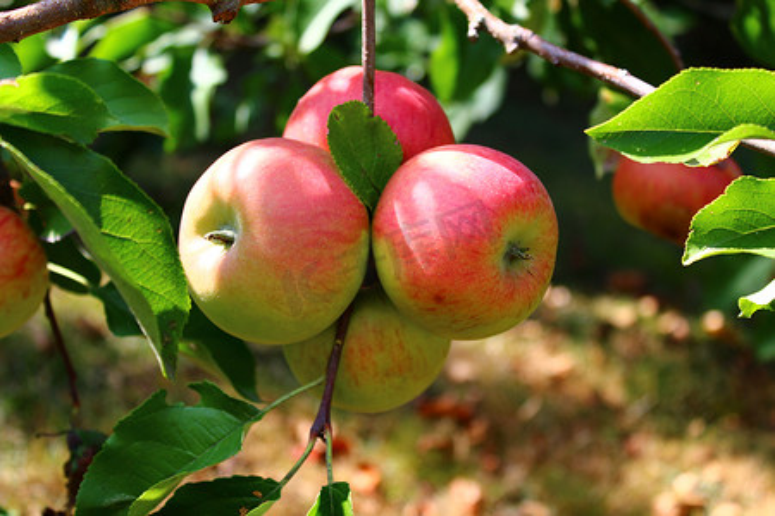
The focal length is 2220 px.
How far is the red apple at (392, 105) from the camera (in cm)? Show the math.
Edge pixels: (287, 120), (454, 143)
True size ≈ 6.5 cm
Size in pixels = sqrt((454 - 287)^2 + (143 - 120)^2) = 169 px
Depth = focal length * true size / size in pixels = 2220 * 6.5 / 169 = 85.4 cm
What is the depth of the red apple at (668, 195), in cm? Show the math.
Edge pixels: (612, 173), (742, 173)
True size ≈ 5.3 cm
Size in pixels = 742 - 612 = 130 px
Depth = focal length * true size / size in pixels = 2220 * 5.3 / 130 = 90.5 cm
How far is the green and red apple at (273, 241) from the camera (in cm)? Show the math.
Edge pixels: (273, 137), (273, 345)
True size ≈ 7.5 cm
Size in pixels = 345 - 137 = 208 px
Depth = focal length * true size / size in pixels = 2220 * 7.5 / 208 = 80.0 cm
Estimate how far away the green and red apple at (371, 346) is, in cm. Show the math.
Edge pixels: (283, 354), (449, 341)
True size ≈ 6.3 cm
Size in pixels = sqrt((449 - 283)^2 + (354 - 341)^2) = 167 px
Depth = focal length * true size / size in pixels = 2220 * 6.3 / 167 = 83.7 cm
